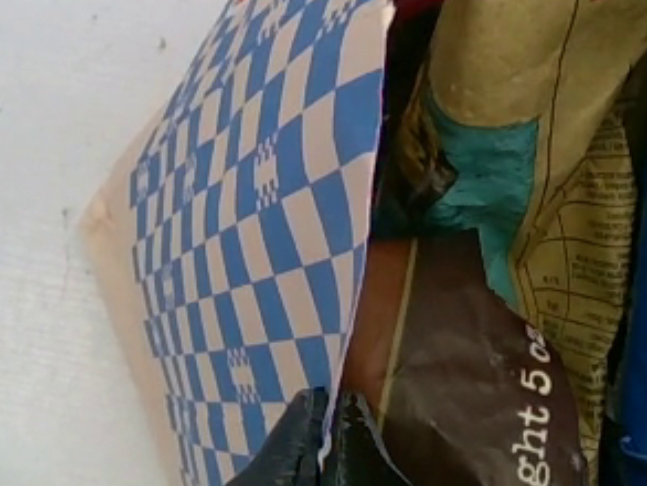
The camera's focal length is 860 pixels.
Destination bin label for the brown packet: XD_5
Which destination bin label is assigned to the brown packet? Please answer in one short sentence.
The destination bin label for the brown packet is XD_5.
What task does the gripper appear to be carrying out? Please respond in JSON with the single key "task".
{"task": "grasping the edge of a checkered paper item"}
Which is at a greater distance from the camera, the spot near (257, 162) or point (314, 193)?
spot near (257, 162)
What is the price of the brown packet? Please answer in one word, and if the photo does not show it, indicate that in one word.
Unknown
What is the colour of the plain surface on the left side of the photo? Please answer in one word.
White
How far off is the glossy brown packet near (478, 405) from the spot near (257, 162), in centimetres?
6.1
How far from the camera would you say the glossy brown packet near (478, 405) is, in centimetres?
15.0
